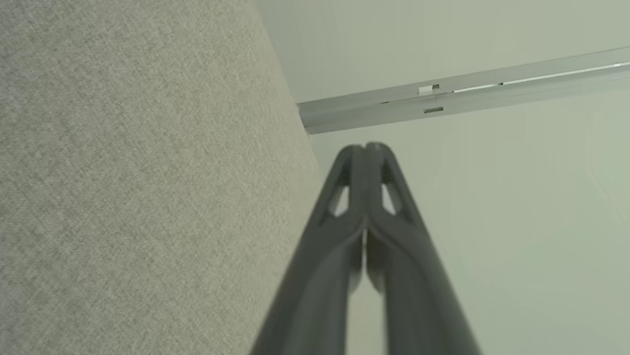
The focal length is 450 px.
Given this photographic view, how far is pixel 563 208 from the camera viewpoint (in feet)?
2.801

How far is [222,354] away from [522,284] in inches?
35.89

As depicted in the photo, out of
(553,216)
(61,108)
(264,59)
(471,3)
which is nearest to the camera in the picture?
(61,108)

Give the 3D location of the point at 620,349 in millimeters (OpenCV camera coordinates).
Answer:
(717, 408, 1026)

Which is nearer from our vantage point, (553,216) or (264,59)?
(264,59)

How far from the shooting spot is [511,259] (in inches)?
37.85

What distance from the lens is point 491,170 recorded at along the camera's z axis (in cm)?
83.6

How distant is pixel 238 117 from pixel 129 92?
0.335ft

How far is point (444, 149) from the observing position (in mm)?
828

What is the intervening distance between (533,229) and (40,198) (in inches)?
36.18

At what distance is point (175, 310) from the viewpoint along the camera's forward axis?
0.751 ft

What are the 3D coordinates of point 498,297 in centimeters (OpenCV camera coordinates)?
(42.7, 27.9, 103.8)

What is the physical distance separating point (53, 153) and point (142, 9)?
0.297ft

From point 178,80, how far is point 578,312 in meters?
1.088

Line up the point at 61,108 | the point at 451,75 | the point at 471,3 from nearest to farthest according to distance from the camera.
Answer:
1. the point at 61,108
2. the point at 471,3
3. the point at 451,75

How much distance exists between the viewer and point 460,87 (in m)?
0.738

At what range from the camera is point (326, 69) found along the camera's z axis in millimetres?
766

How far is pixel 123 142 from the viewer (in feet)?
0.670

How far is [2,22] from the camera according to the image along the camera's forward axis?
0.156 metres

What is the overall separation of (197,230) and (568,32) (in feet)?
2.143

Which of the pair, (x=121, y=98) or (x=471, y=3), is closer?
(x=121, y=98)

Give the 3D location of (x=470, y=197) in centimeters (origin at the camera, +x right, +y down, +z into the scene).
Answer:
(31.1, 4.0, 88.3)
